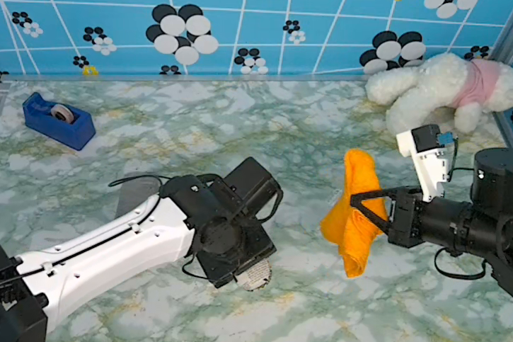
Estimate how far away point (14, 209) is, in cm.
102.2
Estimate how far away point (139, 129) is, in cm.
113.6
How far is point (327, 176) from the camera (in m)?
1.05
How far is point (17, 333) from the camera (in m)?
0.42
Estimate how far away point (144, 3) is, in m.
1.11
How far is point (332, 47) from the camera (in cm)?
120.4
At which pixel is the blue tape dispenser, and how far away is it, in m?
(73, 128), 1.072 m
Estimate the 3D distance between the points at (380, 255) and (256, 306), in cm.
24.8
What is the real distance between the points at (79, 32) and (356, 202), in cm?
75.5
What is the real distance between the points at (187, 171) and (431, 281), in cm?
49.2
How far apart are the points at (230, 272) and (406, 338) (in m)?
0.35
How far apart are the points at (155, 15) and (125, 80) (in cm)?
17.3
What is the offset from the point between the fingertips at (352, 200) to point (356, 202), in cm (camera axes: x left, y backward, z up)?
-0.2, 1.2, -0.1
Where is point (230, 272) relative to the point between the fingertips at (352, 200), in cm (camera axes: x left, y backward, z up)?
16.6, -1.0, -10.0
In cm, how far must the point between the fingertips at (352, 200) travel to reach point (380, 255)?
29.7
